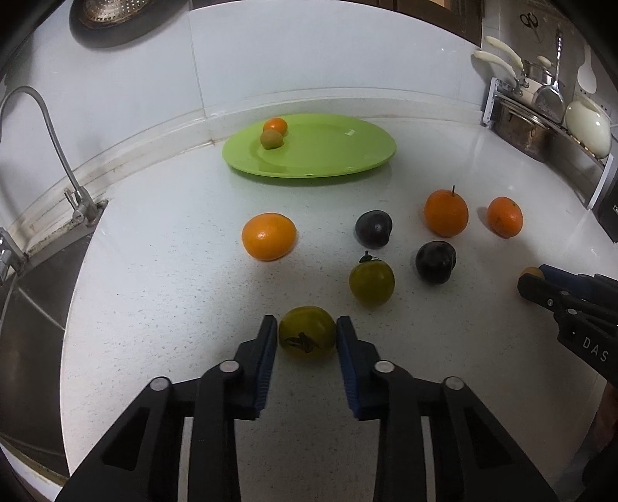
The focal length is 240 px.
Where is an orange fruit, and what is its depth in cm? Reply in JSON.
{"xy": [269, 236], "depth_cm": 14.9}
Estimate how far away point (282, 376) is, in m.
0.116
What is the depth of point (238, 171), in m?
0.259
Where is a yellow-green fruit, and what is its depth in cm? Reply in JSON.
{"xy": [271, 138], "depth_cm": 27.0}
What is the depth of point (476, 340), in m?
0.118
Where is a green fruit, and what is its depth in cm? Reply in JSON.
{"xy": [372, 279], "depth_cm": 12.6}
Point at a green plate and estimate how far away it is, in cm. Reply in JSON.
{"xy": [323, 145], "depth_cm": 28.5}
